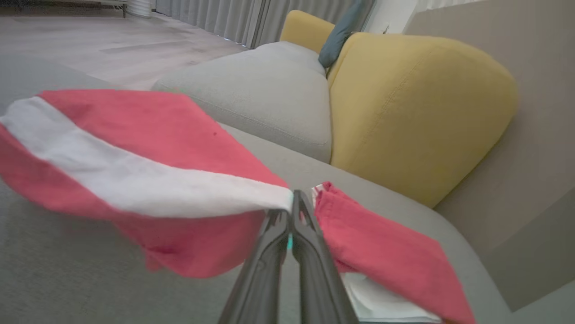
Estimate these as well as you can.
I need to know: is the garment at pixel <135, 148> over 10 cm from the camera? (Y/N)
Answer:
Y
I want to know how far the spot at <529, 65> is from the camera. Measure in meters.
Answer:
0.502
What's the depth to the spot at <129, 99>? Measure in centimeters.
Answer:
19.9
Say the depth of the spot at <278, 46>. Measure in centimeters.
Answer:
182.4
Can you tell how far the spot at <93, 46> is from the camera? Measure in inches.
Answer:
58.9
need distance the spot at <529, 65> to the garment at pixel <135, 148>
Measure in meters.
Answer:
0.818
